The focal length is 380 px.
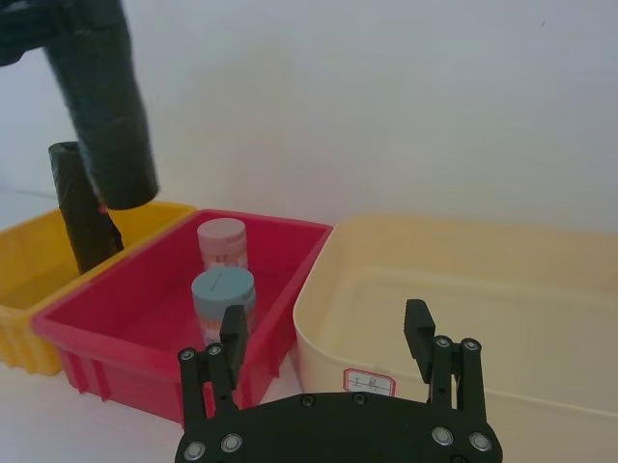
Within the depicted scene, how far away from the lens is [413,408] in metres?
0.110

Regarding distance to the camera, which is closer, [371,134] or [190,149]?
[371,134]

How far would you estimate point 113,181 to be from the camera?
26.1cm

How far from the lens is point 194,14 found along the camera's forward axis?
47.4 centimetres

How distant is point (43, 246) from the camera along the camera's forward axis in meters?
0.458

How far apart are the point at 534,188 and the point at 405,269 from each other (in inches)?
7.10

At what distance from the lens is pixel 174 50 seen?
50.3 cm

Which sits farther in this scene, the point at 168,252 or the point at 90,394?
the point at 168,252

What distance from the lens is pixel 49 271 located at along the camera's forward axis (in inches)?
18.34

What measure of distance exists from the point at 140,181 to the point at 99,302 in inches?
5.30

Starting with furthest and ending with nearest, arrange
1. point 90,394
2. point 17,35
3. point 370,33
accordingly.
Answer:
point 370,33
point 90,394
point 17,35

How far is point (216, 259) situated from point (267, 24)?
28.9 cm

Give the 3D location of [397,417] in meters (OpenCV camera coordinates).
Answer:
(0.025, 0.053, 0.107)

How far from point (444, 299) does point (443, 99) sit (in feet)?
0.748

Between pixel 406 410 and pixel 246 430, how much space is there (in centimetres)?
4.6

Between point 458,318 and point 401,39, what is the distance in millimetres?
312

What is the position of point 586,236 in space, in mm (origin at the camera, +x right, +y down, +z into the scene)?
(291, 6, 396)

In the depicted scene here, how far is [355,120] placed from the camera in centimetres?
47.2

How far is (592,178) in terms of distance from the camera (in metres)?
0.423

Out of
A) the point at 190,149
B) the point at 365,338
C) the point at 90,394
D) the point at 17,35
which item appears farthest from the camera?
the point at 190,149

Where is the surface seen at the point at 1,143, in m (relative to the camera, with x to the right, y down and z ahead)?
(-0.567, -0.162, 0.689)

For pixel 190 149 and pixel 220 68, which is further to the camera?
pixel 190 149

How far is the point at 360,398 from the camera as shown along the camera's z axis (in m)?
0.115
